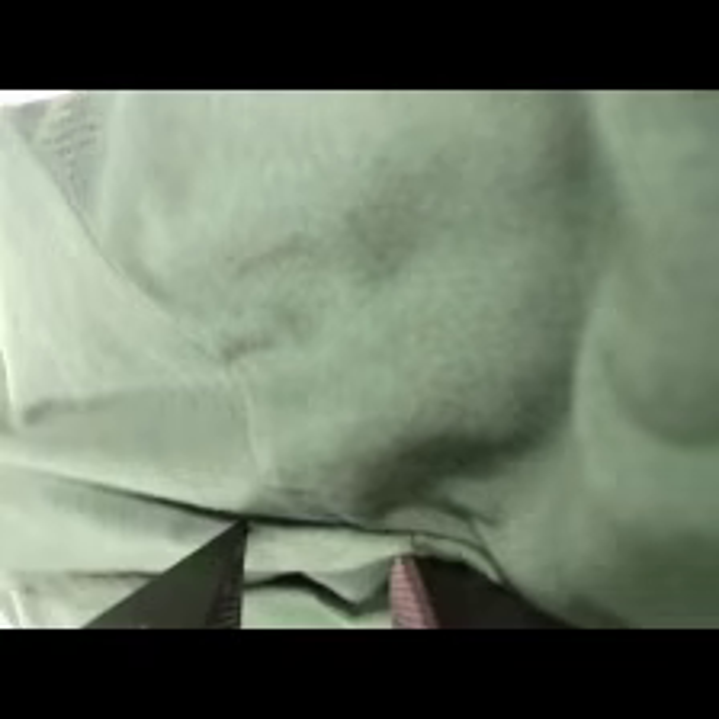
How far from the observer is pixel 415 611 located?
0.170 m

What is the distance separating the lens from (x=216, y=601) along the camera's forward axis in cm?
15.4

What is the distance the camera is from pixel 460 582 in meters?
0.153

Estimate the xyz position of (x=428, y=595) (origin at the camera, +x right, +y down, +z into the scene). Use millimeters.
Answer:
(25, 42, 158)

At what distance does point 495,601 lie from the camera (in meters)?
0.142

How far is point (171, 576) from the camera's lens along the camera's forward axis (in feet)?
0.506

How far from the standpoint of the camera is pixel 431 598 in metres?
0.156

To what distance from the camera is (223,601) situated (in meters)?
0.163

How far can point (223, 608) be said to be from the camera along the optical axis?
0.163 metres

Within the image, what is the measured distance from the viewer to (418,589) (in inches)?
6.50
